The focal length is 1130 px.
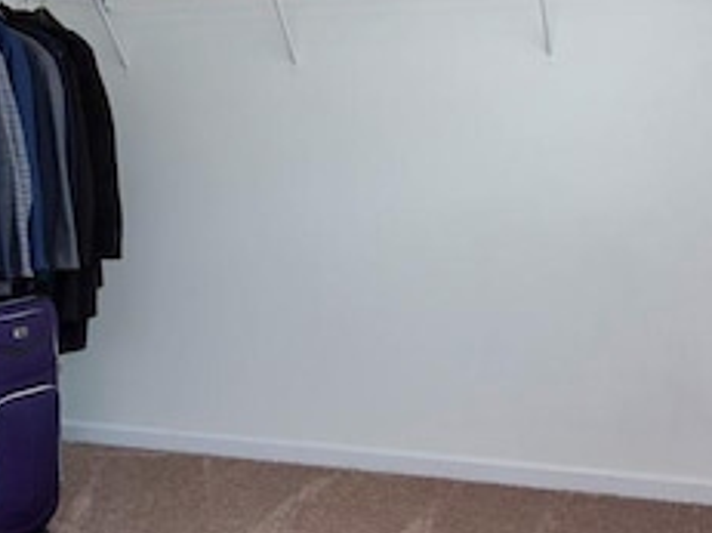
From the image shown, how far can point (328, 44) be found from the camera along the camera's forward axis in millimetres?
3999

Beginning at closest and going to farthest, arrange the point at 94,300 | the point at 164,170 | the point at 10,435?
the point at 10,435, the point at 94,300, the point at 164,170

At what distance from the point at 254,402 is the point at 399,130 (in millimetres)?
1120

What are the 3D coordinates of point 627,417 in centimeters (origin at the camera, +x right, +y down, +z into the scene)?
(86, 49, 381)

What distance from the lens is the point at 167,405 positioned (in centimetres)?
424

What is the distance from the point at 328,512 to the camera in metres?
3.54

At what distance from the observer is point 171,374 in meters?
4.23

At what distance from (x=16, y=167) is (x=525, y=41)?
69.5 inches

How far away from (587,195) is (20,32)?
74.0 inches

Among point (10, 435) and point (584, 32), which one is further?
point (584, 32)

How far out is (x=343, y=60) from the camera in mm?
3990

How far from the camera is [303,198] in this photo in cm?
405

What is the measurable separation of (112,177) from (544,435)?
1676 mm

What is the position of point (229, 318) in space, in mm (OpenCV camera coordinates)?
(-476, 195, 4160)

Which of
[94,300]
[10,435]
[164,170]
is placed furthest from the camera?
[164,170]

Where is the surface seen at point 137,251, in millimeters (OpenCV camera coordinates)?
(-841, -58, 4238)

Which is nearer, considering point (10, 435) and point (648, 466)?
point (10, 435)

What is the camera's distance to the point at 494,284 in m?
3.89

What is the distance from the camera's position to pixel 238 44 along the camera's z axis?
4082 mm

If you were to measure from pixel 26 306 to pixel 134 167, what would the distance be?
1241 millimetres

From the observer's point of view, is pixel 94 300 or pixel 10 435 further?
pixel 94 300

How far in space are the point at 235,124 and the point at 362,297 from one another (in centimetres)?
78

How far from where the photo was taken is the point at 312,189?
4.04 metres
